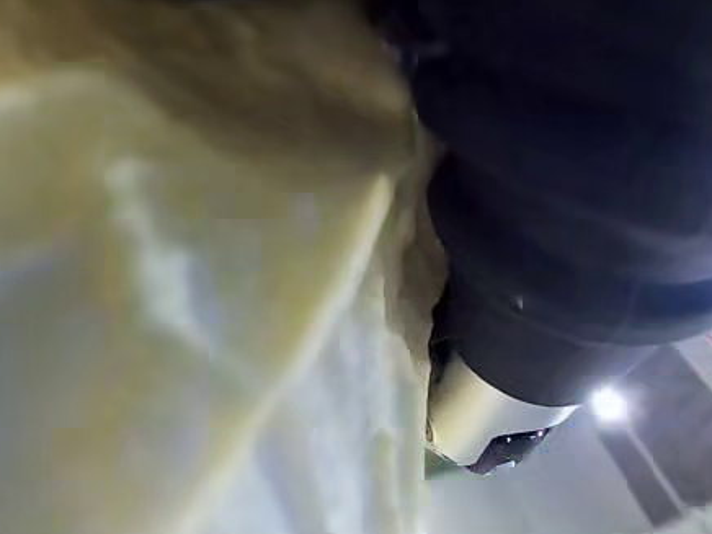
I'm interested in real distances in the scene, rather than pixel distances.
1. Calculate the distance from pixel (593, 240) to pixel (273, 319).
2 inches.
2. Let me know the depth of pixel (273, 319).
4 inches.
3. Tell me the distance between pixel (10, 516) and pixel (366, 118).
3 inches.
